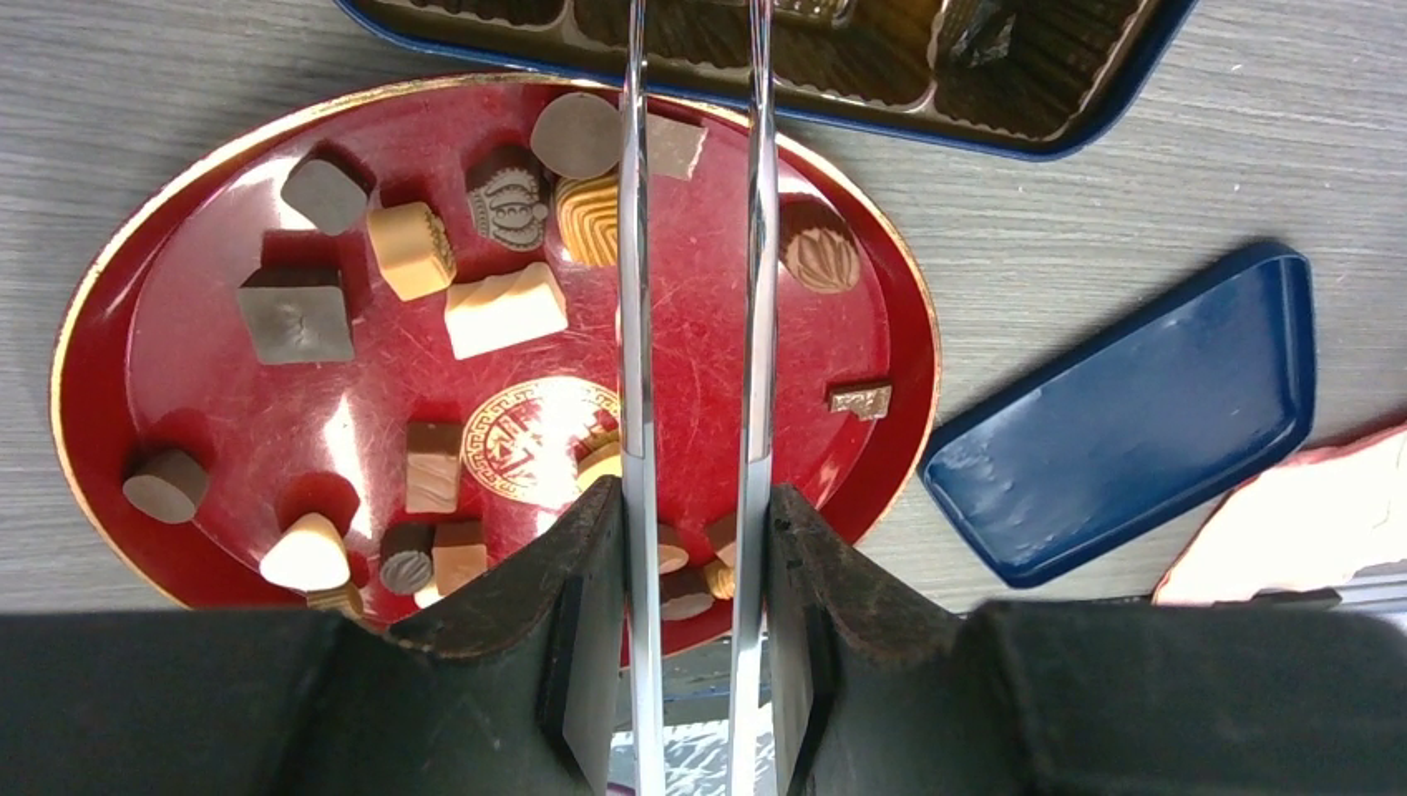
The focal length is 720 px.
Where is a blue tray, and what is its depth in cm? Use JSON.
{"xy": [1170, 407], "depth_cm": 36.3}
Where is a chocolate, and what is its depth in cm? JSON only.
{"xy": [291, 299], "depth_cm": 20.2}
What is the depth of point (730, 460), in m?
0.32
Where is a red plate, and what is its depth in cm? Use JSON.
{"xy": [291, 430], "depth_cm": 25.6}
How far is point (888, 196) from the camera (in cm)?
24.7
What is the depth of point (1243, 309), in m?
0.32
